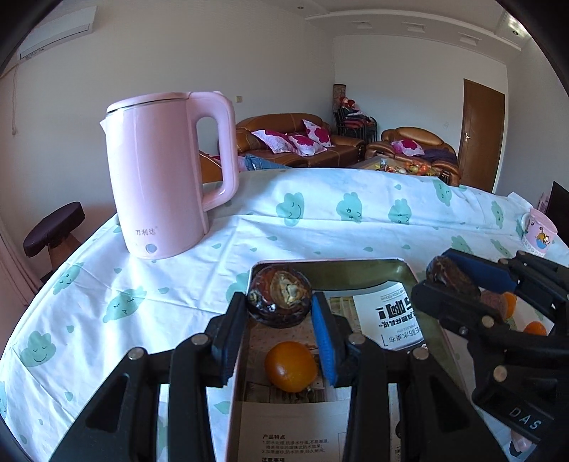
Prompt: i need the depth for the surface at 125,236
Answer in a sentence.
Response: In camera coordinates, the surface at 125,236 has a depth of 0.258 m.

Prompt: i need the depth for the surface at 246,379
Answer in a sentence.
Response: In camera coordinates, the surface at 246,379 has a depth of 0.143 m.

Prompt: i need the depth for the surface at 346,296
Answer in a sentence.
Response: In camera coordinates, the surface at 346,296 has a depth of 0.211 m.

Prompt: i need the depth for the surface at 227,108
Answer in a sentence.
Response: In camera coordinates, the surface at 227,108 has a depth of 0.231 m.

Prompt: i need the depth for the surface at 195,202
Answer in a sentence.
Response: In camera coordinates, the surface at 195,202 has a depth of 0.283 m.

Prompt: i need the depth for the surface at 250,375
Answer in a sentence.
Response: In camera coordinates, the surface at 250,375 has a depth of 0.147 m.

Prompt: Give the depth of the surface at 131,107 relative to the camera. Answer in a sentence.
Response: The camera's distance to the surface at 131,107 comes out to 0.171 m.

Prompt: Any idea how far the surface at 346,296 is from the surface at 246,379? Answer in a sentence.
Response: The surface at 346,296 and the surface at 246,379 are 0.126 m apart.

